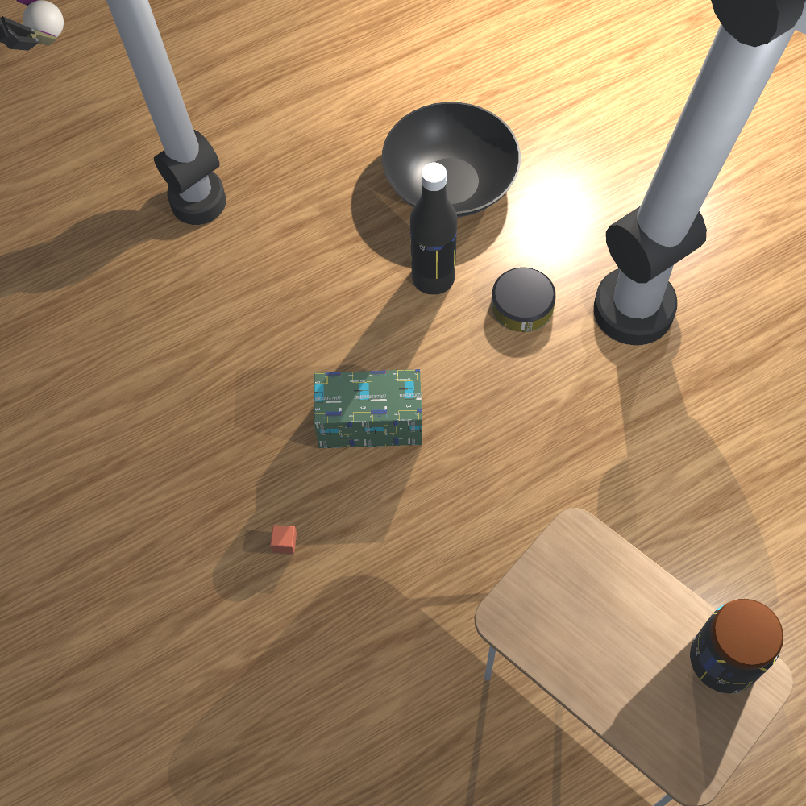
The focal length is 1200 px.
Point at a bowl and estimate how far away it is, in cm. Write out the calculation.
Pixel: (459, 147)
Edge pixels: (385, 142), (517, 173)
Size in pixels = √((517 - 385)² + (173 - 142)²) = 136 px
Physical size ≈ 19.2 cm
Distance = focal length × physical size / size in pixels = 1200 × 19.2 / 136 = 169.4 cm
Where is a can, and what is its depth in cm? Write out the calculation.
Pixel: (523, 299)
Edge pixels: (523, 267), (523, 331)
Size in pixels = 331 - 267 = 64 px
Physical size ≈ 8.8 cm
Distance = focal length × physical size / size in pixels = 1200 × 8.8 / 64 = 165.0 cm
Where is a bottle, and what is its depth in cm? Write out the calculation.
Pixel: (433, 234)
Edge pixels: (410, 228), (456, 228)
Size in pixels = 456 - 410 = 46 px
Physical size ≈ 5.8 cm
Distance = focal length × physical size / size in pixels = 1200 × 5.8 / 46 = 151.3 cm
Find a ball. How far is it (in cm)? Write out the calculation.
Pixel: (43, 18)
Edge pixels: (25, 10), (63, 22)
Size in pixels = √((63 - 25)² + (22 - 10)²) = 40 px
Physical size ≈ 5.4 cm
Distance = focal length × physical size / size in pixels = 1200 × 5.4 / 40 = 162.0 cm
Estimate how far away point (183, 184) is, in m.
1.599
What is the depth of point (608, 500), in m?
1.492
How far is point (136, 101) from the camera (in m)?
1.791
